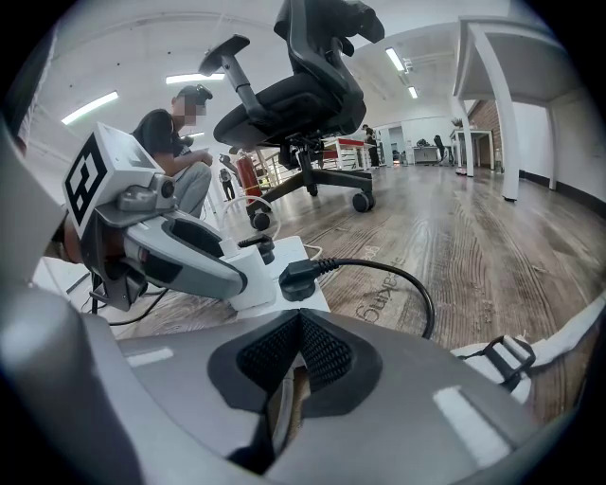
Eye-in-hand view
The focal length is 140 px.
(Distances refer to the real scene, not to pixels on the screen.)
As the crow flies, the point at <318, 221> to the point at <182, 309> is 0.39 meters.
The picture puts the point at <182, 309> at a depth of 0.18 meters.
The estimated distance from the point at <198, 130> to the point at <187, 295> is 6.53 meters.
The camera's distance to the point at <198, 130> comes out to 3.79 meters.
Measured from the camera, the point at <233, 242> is 0.12 meters away.
